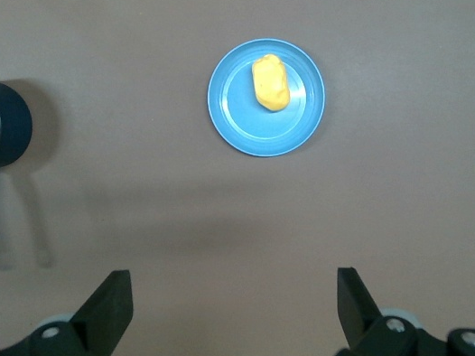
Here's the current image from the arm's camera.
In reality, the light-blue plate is twenty centimetres wide.
